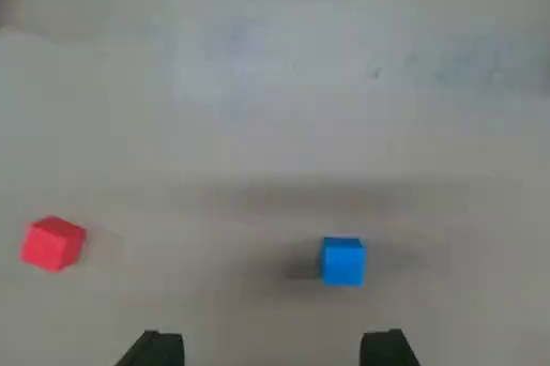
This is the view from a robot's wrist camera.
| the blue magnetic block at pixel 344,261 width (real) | 3.9 cm. |
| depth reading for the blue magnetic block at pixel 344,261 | 37.0 cm. |
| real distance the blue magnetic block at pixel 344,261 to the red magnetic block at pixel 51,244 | 25.7 cm. |
